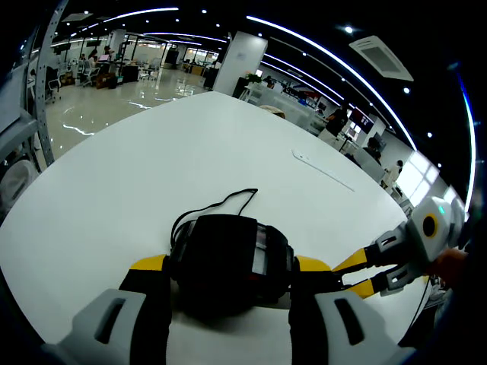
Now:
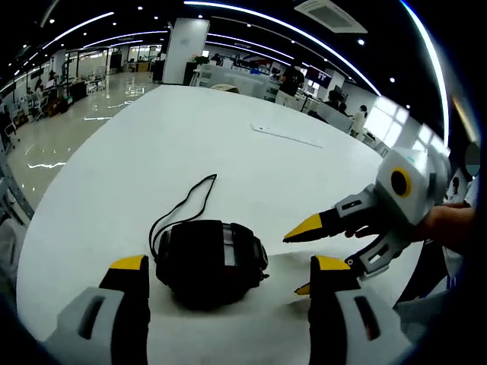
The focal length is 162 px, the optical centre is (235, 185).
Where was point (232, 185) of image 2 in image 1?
[267, 202]
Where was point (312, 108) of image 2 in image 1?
[349, 151]
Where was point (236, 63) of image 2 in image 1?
[286, 90]
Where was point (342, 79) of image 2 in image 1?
[383, 127]
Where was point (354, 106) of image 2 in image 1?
[389, 158]
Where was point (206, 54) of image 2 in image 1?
[259, 74]
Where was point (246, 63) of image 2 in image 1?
[296, 92]
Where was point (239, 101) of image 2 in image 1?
[283, 126]
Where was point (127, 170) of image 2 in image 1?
[167, 157]
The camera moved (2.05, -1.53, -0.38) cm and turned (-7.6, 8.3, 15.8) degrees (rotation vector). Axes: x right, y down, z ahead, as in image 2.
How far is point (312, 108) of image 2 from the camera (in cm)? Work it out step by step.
Match in image 1: (349, 151)
Lens distortion: too large to triangulate
Depth by eye ≈ 315.6 cm
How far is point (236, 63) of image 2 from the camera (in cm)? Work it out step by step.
Match in image 1: (286, 90)
Lens distortion: too large to triangulate
Depth by eye ≈ 467.7 cm
